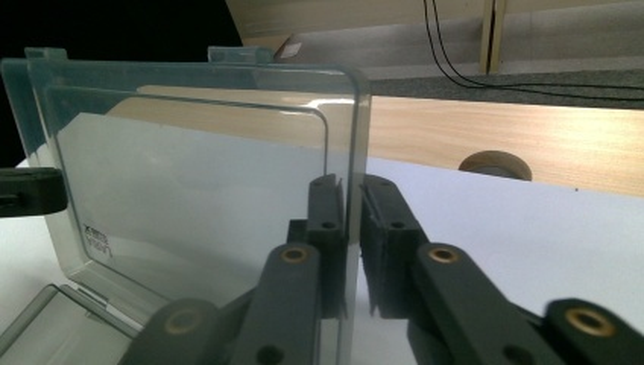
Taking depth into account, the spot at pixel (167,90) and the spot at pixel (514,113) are 11 inches apart.
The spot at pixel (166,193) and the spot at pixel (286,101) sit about 4 inches from each other.
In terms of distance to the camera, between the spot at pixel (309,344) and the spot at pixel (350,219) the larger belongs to the spot at pixel (350,219).
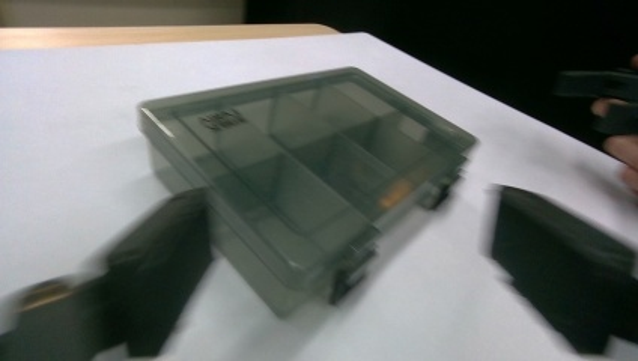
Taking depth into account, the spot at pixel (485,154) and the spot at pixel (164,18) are 62 inches apart.
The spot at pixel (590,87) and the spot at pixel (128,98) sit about 17 inches from each other.
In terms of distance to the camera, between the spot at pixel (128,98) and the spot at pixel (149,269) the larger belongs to the spot at pixel (128,98).
